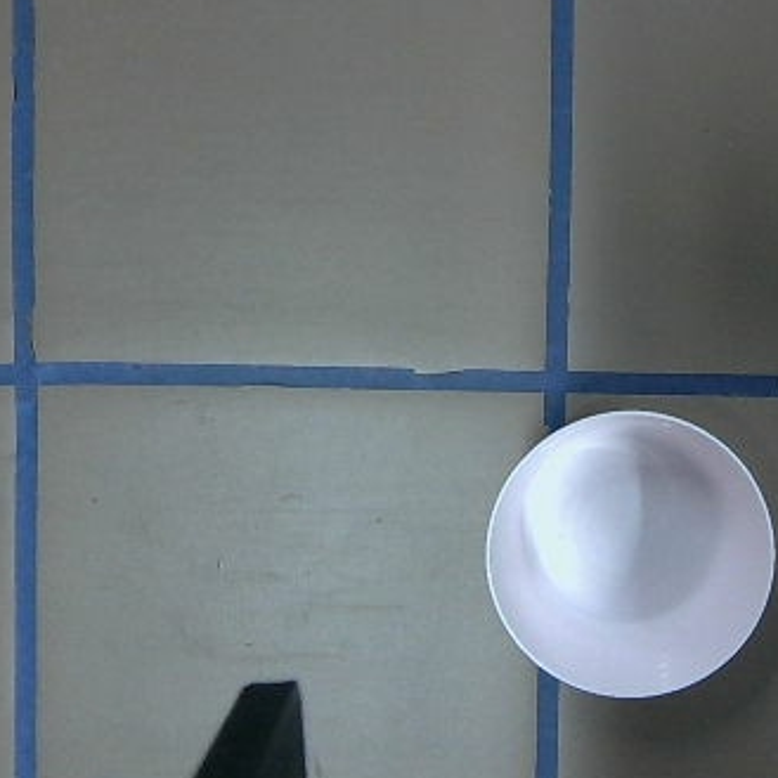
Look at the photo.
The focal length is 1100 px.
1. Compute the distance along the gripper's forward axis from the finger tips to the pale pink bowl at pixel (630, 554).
That'd be 12.5in.
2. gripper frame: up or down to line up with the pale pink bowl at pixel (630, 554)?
It's down.
